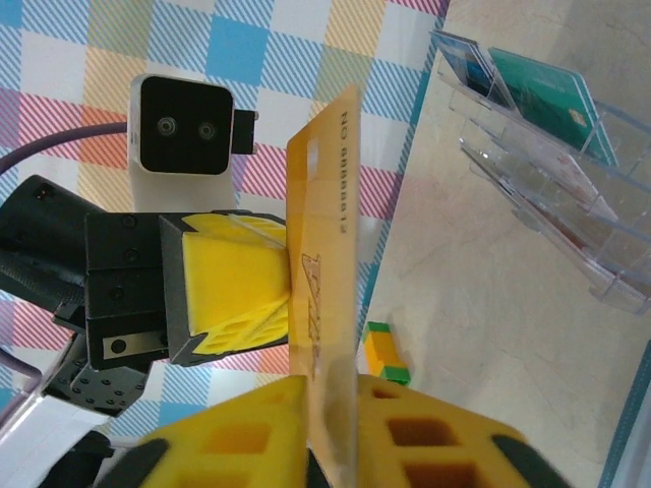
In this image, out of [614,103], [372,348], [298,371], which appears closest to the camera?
[298,371]

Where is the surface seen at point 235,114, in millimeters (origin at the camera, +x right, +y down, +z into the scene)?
(-41, -64, 194)

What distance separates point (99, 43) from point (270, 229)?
24.27 inches

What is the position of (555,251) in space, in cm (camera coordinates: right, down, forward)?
(17.9, 0.5, 30.3)

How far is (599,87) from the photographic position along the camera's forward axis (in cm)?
28.8

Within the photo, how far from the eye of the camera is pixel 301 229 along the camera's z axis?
0.111 metres

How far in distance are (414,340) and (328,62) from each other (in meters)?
0.456

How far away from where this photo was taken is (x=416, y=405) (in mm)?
73

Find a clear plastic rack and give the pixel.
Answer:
[549, 193]

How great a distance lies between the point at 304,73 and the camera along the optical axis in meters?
0.650

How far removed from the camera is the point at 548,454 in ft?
0.913

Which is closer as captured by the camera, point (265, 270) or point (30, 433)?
point (265, 270)

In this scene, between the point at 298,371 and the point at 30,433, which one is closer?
the point at 298,371

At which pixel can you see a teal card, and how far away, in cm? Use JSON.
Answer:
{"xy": [554, 102], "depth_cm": 19.8}

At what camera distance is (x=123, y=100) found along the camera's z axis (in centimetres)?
61.9

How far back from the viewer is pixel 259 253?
0.125m

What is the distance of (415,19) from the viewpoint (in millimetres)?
651

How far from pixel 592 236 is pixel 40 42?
73.4cm

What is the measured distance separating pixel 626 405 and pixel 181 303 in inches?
10.07
